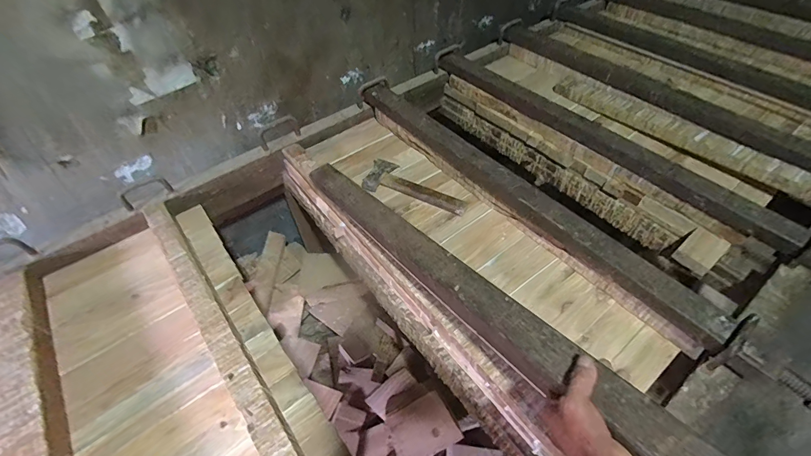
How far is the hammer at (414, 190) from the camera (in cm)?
98.9
